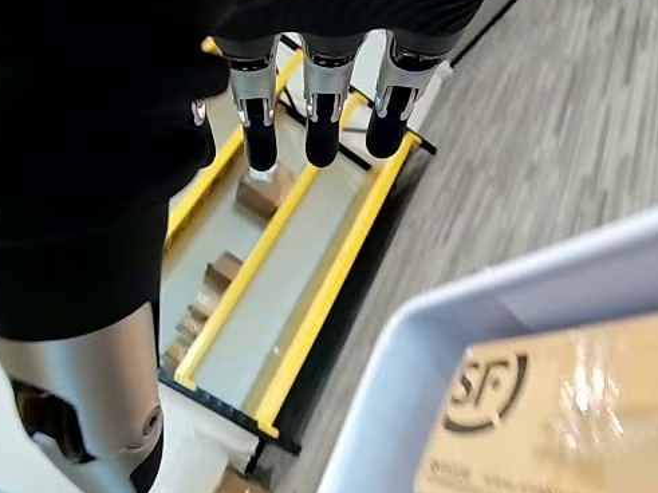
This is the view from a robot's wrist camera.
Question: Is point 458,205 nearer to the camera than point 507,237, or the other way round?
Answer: Of point 458,205 and point 507,237, the one nearer the lens is point 507,237.

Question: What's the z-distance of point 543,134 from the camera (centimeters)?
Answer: Seen from the camera, point 543,134 lies at a depth of 111.6 cm.

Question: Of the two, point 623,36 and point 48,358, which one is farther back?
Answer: Looking at point 623,36 and point 48,358, the one further back is point 623,36.

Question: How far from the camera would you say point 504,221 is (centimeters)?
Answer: The camera sees point 504,221 at a depth of 103.5 cm.

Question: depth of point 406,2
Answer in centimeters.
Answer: Along the camera's viewing axis, point 406,2 is 7.9 cm out.

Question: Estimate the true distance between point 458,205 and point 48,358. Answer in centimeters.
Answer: The actual distance between point 458,205 and point 48,358 is close to 129.4 cm.

